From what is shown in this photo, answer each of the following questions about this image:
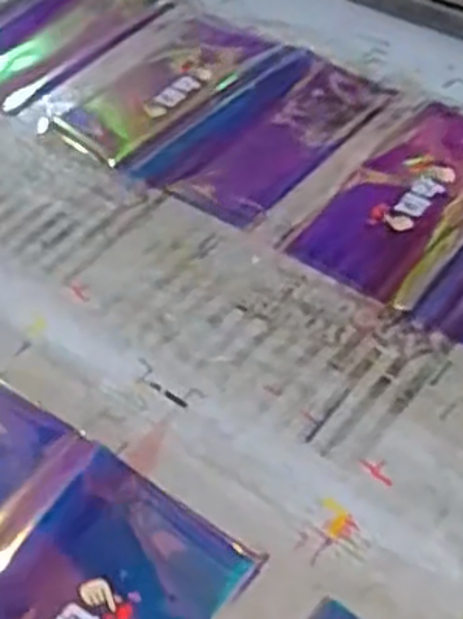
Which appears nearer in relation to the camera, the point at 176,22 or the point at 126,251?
the point at 126,251

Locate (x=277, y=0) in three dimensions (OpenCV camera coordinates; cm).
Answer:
(5.8, -39.6, 120.6)

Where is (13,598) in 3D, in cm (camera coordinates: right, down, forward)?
(-17.0, 22.5, 69.7)

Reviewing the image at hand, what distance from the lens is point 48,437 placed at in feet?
2.594

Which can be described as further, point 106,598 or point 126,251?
point 126,251

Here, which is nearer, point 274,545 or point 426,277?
point 274,545

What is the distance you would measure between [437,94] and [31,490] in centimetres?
65.8

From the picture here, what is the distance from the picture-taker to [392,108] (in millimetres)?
1074

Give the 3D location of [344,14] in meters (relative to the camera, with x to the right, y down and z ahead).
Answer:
(0.141, -0.370, 1.183)

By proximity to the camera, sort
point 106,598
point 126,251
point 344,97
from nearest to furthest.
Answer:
point 106,598, point 126,251, point 344,97

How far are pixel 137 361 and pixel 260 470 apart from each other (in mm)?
166

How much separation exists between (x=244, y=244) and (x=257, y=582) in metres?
0.363

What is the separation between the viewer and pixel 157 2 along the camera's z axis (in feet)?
4.021

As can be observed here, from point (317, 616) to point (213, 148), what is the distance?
0.549m

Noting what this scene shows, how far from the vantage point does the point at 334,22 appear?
1175mm

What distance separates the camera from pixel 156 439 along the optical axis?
790mm

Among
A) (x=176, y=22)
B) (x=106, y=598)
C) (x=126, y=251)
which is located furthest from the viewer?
(x=176, y=22)

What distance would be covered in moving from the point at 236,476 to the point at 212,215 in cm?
31.9

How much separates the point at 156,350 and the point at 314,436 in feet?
0.577

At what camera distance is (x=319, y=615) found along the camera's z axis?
0.675 m

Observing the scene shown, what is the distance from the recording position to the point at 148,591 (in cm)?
69.8

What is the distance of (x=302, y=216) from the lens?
967 mm

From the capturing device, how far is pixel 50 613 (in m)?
0.687
